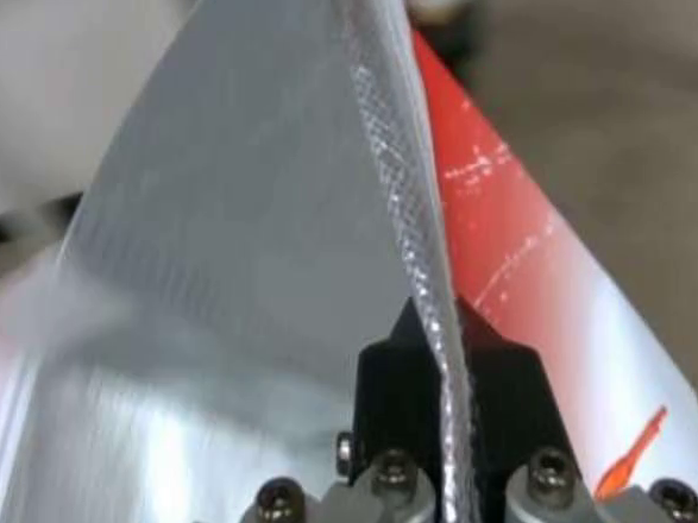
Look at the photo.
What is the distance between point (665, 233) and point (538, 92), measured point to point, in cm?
23.2cm
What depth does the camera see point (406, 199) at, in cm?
11.8cm
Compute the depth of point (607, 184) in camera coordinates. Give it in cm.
62.1cm
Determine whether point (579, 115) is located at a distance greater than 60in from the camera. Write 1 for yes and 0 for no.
0
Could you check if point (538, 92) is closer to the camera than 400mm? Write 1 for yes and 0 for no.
0
